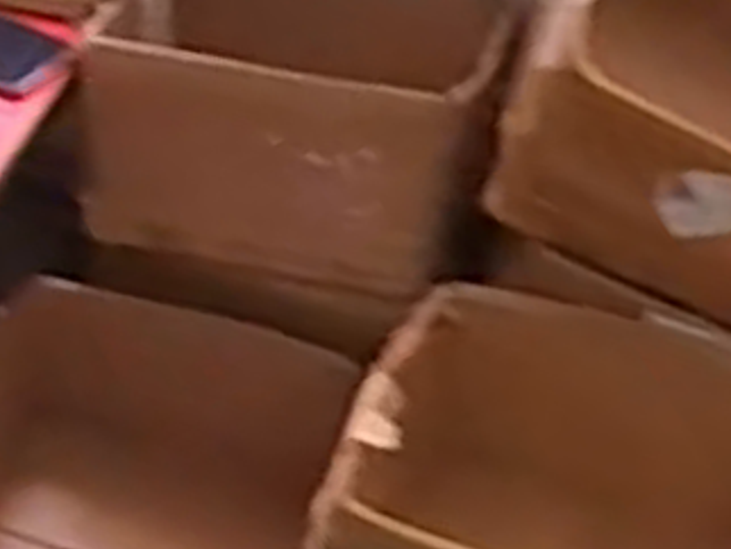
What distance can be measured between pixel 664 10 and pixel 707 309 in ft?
0.904

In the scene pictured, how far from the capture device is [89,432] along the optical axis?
1473 mm

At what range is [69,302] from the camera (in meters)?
1.459

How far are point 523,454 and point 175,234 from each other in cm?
34.5

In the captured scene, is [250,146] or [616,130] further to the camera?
[250,146]

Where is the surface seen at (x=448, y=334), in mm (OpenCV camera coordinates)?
(63, 46, 1353)

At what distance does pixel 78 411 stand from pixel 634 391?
1.534 ft

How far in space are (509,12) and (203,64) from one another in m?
0.296

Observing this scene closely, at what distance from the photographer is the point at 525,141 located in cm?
125.7

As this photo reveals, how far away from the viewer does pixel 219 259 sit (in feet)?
4.819

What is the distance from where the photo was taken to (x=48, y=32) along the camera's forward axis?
1.464m

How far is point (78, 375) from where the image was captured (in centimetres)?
146.6

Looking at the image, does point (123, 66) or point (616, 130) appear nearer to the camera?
point (616, 130)

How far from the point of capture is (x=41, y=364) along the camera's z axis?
1.467m

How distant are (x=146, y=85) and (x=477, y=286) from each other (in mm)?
317

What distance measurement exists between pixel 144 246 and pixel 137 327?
7.1 cm

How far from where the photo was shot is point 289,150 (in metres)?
1.398

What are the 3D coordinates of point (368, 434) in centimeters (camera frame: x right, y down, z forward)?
(0.2, 10.9, 119.3)

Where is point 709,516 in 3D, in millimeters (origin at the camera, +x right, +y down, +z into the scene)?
(257, 181, 1340)

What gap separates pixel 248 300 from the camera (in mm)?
1483
